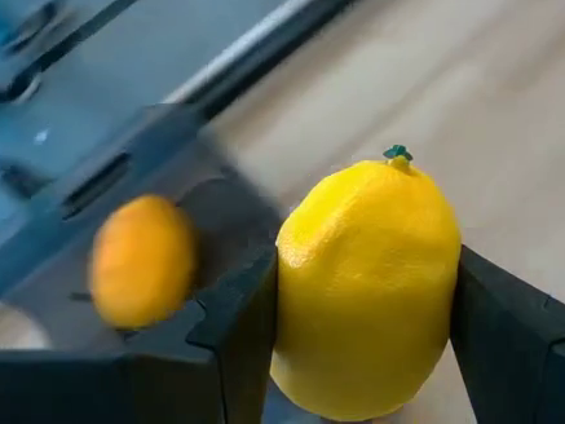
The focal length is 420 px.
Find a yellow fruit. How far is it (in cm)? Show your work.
Position in the image: (367, 237)
Opposite edges: (278, 279), (453, 287)
Span in the image = sqrt((453 - 278)^2 + (287 - 279)^2) = 175 px
Actual span: about 3.8 cm
Distance = focal length * actual span / span in the image = 420 * 3.8 / 175 = 9.1 cm
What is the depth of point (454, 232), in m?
0.094
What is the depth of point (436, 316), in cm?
9.0
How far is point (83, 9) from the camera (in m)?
1.568
